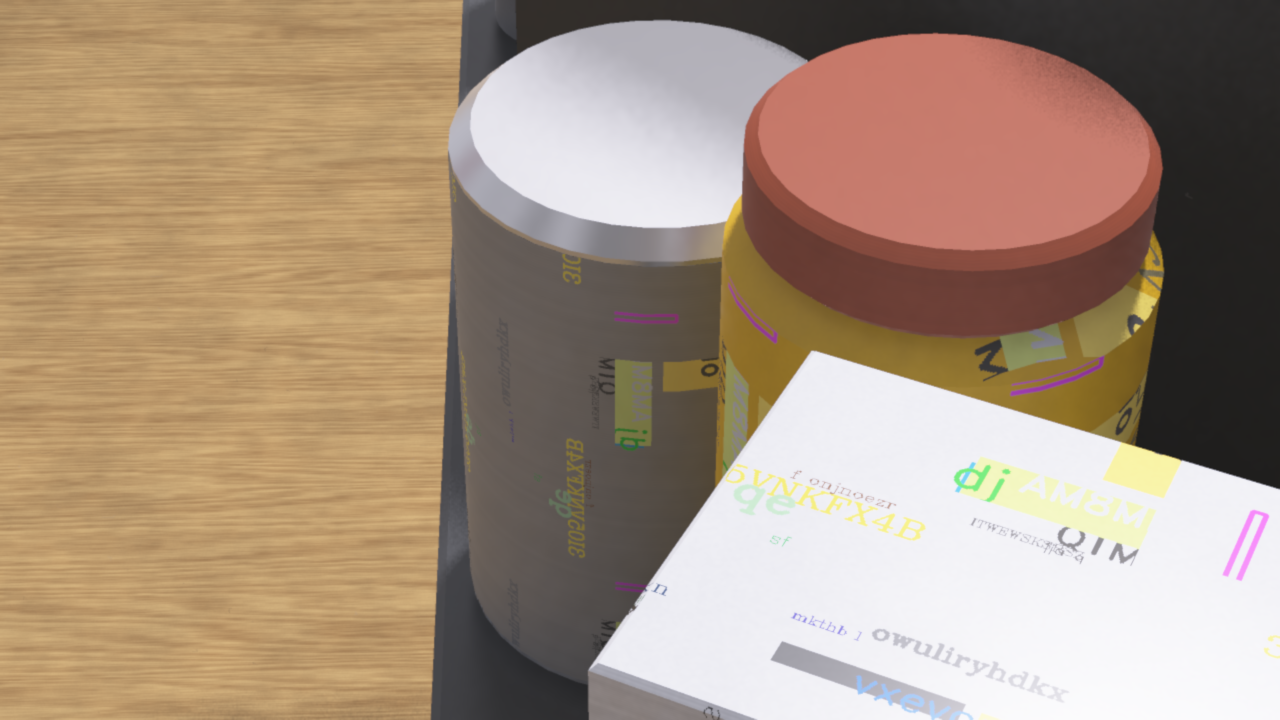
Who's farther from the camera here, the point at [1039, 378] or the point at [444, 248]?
the point at [444, 248]
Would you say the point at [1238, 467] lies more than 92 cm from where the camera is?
no
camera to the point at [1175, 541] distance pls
~27.8 cm
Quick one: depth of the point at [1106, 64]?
~43.6 cm
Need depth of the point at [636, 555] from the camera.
~44.9 cm
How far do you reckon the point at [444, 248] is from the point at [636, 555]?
~155.7 cm
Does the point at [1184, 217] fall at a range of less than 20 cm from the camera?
no
